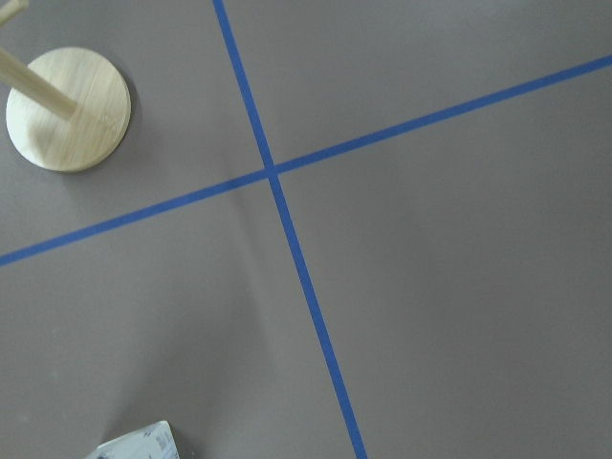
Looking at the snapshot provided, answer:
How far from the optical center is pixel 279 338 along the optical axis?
451 mm

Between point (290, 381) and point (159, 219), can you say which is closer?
point (290, 381)

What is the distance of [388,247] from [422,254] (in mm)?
35

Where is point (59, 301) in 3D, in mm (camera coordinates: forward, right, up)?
(470, -261, -74)

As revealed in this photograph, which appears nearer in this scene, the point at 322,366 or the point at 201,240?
the point at 322,366

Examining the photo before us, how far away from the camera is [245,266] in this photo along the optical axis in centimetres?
46.9

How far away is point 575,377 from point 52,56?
2.100ft

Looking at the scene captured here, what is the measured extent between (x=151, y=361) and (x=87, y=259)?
13.1 centimetres

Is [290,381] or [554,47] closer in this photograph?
[290,381]

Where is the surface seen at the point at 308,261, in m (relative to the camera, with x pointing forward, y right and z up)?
(0.467, 0.002, -0.031)

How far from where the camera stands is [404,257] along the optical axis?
46.1 centimetres

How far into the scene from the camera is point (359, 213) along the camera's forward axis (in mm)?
475

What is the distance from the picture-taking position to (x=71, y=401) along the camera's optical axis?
0.45m

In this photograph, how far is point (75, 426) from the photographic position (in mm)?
446

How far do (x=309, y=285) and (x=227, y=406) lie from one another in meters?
0.15

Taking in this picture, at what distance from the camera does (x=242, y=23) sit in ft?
1.70

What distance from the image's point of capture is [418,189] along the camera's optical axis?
0.47m

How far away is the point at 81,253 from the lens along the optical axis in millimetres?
479

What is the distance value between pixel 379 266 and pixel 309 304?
0.08m

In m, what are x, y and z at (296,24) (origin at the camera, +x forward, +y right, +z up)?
(0.514, -0.011, 0.240)
